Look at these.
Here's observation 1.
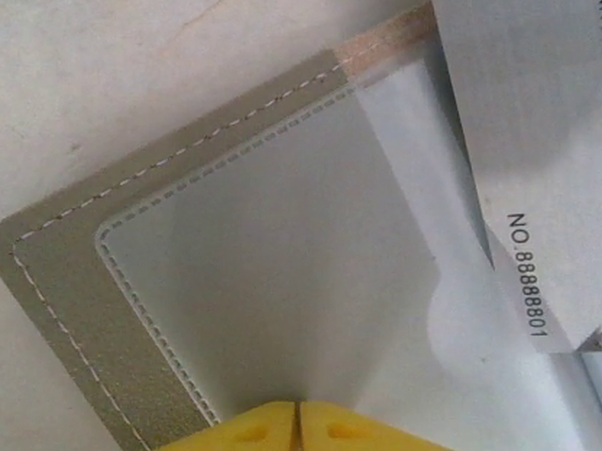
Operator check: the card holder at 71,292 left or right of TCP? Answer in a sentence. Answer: To reach the card holder at 71,292, the hand has to go left.
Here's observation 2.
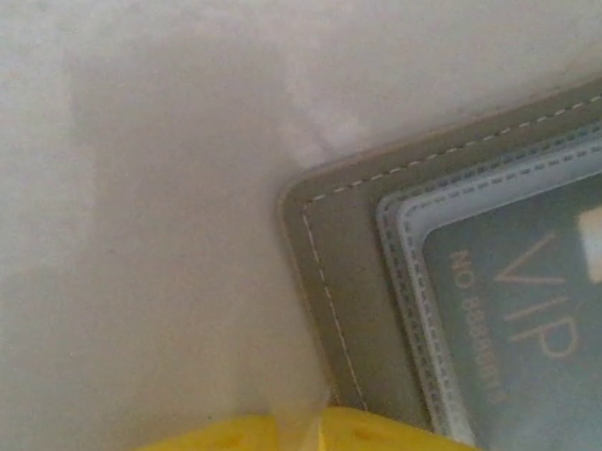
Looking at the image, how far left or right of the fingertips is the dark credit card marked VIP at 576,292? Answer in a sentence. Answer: I need to move sideways to line up with the dark credit card marked VIP at 576,292, and the move is 1.6 inches right.
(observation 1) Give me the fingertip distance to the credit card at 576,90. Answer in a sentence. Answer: Measured at the fingertips, my distance to the credit card at 576,90 is 2.7 inches.
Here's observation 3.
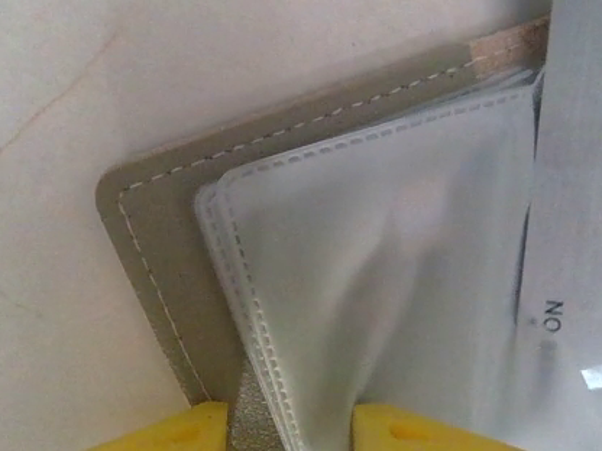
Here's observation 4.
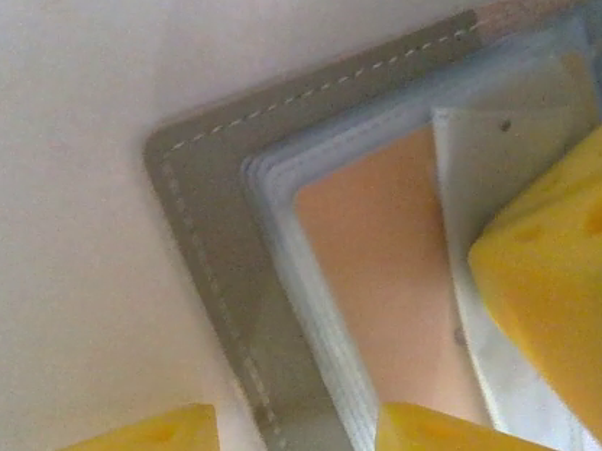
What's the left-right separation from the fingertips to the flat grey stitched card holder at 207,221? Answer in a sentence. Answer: With respect to the gripper tips, the lateral displacement of the flat grey stitched card holder at 207,221 is 0.6 inches left.
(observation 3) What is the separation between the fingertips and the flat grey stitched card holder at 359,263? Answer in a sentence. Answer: The distance from the fingertips to the flat grey stitched card holder at 359,263 is 1.2 inches.
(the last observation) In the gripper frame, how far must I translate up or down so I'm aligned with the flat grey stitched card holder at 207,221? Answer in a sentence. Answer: In the gripper's own frame, the flat grey stitched card holder at 207,221's up/down displacement from the approach line is 1.3 inches up.
